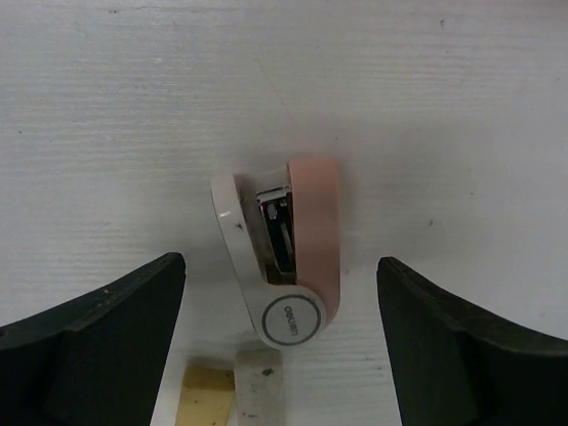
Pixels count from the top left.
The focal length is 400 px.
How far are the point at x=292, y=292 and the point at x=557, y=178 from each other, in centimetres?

11.9cm

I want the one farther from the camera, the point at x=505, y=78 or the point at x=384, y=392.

The point at x=384, y=392

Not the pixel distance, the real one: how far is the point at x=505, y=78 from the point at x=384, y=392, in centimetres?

14.6cm

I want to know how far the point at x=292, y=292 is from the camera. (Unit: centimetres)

13.7cm

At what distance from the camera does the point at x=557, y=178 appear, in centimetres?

16.1cm

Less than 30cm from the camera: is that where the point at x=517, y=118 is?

Yes

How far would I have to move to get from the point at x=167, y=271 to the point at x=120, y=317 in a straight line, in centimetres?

3.6cm

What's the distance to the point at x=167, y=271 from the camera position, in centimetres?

13.2cm

